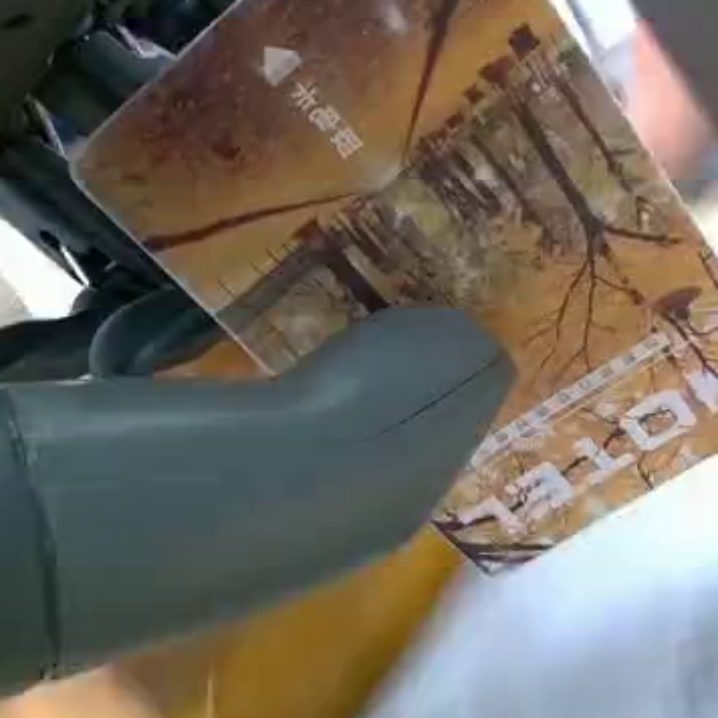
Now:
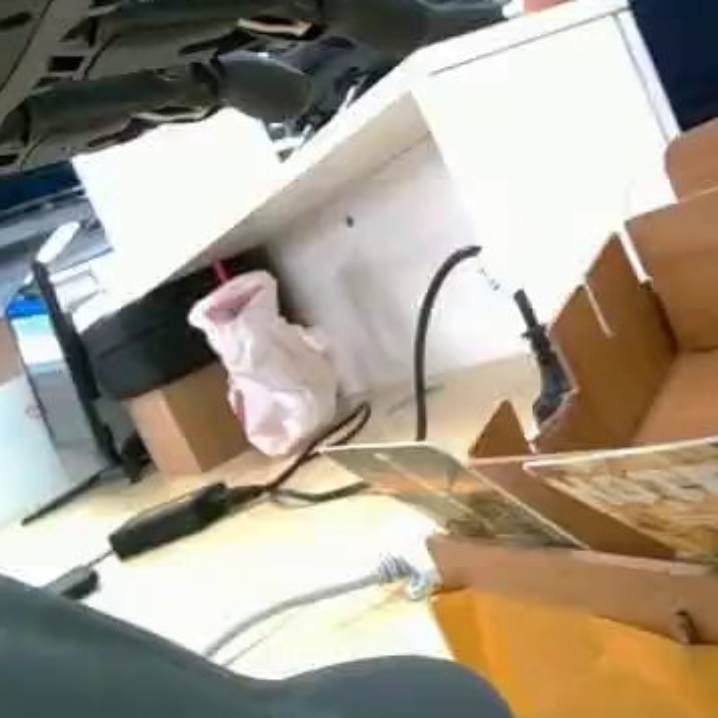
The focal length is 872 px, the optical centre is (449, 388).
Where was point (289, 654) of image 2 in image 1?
out of view
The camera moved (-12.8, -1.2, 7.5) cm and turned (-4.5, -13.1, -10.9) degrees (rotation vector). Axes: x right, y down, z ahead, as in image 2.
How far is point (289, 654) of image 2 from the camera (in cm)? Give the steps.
Match in image 1: out of view, so can't triangulate
Depth ≈ 39.9 cm
